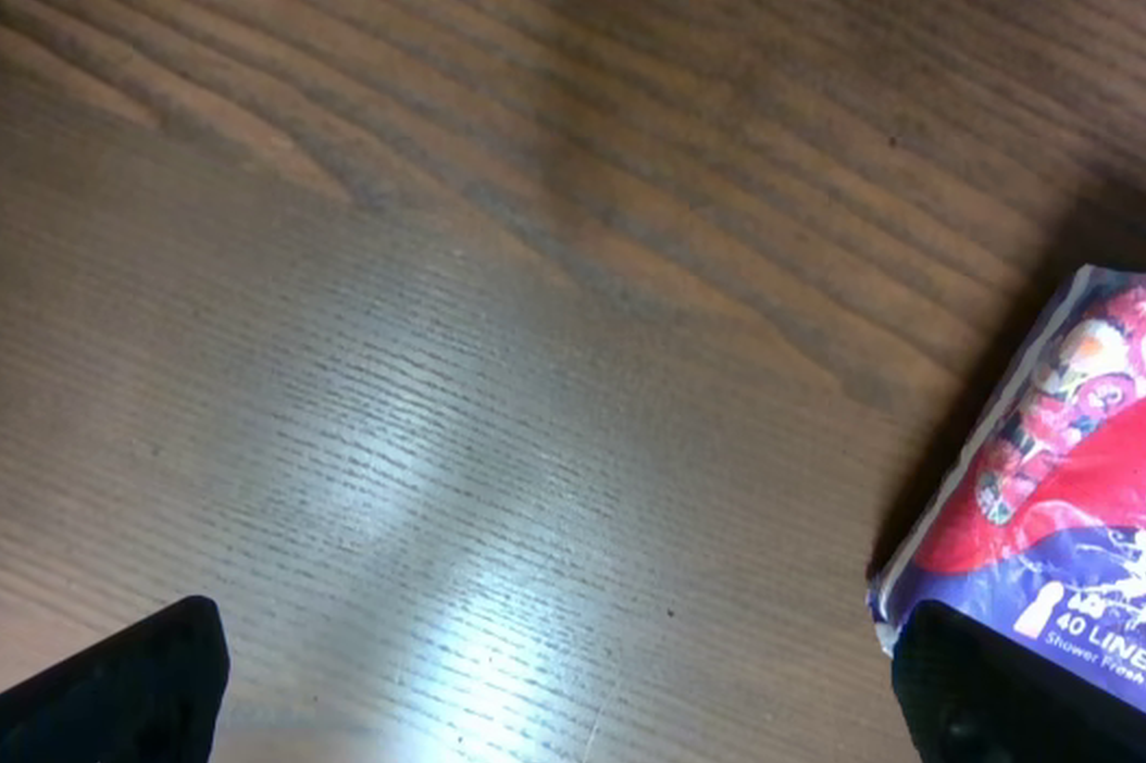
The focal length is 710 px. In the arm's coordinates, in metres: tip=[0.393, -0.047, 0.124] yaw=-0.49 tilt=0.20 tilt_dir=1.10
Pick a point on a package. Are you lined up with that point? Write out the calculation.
Package: pixel (1075, 544)
Spot straight below the gripper: (551, 392)
Gap right in the picture ≈ 0.130 m
Gap up in the picture ≈ -0.023 m
Picture right, in the arm's axes = (cos(yaw), sin(yaw)) = (cos(-0.49), sin(-0.49)) = (0.882, -0.471)
Picture up, in the arm's axes = (-sin(yaw), cos(yaw)) = (0.471, 0.882)
Move = gap right × picture right + gap up × picture up = 0.130 × (0.882, -0.471) + (-0.023) × (0.471, 0.882) = (0.104, -0.082) m
Goal = tip + move = (0.393, -0.047) + (0.104, -0.082) = (0.497, -0.129) m
Distance to move = √(0.104² + (-0.082)²) = 0.132 m
Lined up (within 0.02 m)? 0.132 ≥ 0.02, so no
